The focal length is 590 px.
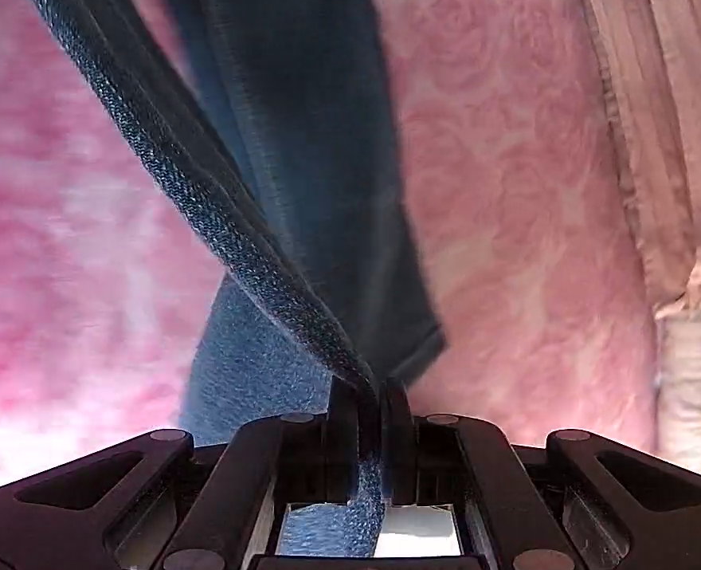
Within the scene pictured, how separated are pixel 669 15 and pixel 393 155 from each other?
15.68 inches

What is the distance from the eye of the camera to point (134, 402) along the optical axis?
296 millimetres

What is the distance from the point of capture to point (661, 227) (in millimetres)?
647

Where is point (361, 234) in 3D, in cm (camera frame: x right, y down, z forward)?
(0.7, -3.3, 38.7)

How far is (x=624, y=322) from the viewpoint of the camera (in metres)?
0.691

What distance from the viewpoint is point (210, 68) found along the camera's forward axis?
1.058 feet

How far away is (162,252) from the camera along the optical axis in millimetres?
308

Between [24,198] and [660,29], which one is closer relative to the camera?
[24,198]

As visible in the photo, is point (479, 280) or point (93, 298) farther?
point (479, 280)

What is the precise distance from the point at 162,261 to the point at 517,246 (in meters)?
0.353

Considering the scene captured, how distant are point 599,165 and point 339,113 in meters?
0.410

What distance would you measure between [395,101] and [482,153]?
0.115 meters

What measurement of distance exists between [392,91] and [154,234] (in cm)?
22.3

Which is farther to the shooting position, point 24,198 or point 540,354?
point 540,354

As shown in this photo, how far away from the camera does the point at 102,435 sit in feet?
0.927

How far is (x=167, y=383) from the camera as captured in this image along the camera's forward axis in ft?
1.018

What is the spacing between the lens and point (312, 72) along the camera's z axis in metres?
0.367

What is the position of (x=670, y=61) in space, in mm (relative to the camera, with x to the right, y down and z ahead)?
(361, -244, 553)

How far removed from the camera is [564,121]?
60.4 cm

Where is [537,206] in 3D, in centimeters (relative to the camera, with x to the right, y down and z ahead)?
(18.8, -7.7, 56.5)

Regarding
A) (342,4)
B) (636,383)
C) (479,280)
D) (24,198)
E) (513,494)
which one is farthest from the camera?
(636,383)

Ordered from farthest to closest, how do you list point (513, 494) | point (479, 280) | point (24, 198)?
1. point (479, 280)
2. point (24, 198)
3. point (513, 494)

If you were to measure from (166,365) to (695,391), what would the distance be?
70.5cm
